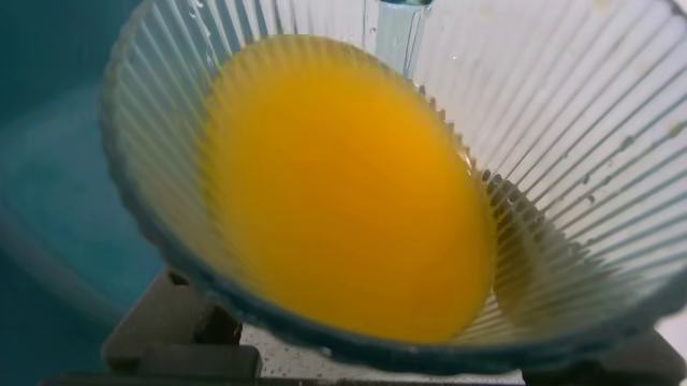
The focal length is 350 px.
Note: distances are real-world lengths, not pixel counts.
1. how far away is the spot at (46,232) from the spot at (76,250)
Roughly 0.020m in a straight line.
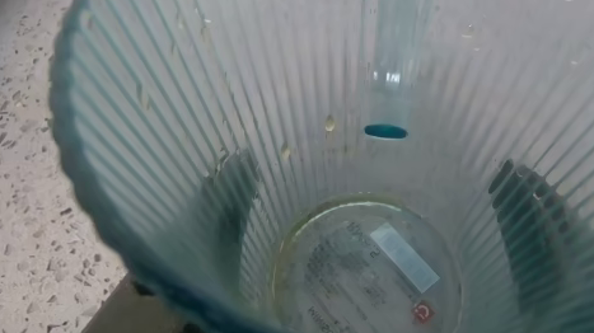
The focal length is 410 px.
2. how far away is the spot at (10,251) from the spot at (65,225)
Roughly 0.019m in a straight line.
